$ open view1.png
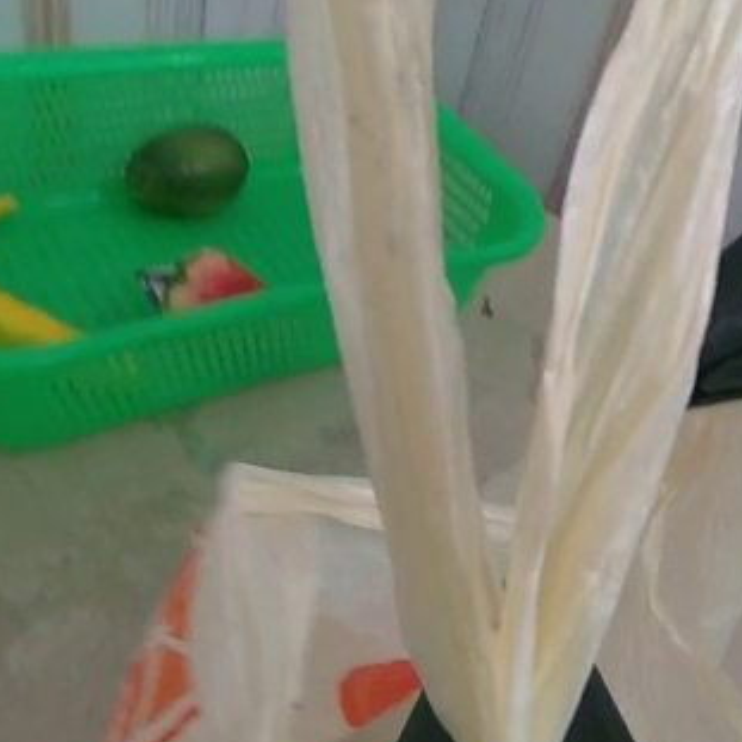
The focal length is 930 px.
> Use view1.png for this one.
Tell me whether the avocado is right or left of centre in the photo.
Left.
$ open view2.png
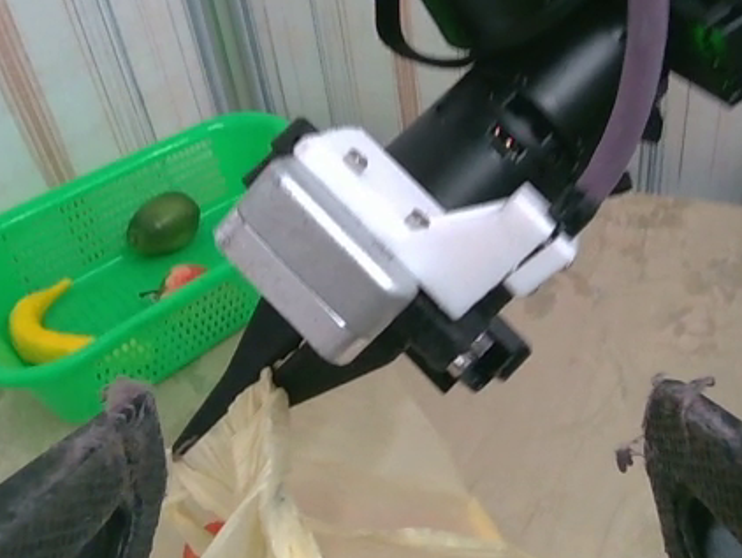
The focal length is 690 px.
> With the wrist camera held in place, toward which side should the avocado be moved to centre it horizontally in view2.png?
Right.
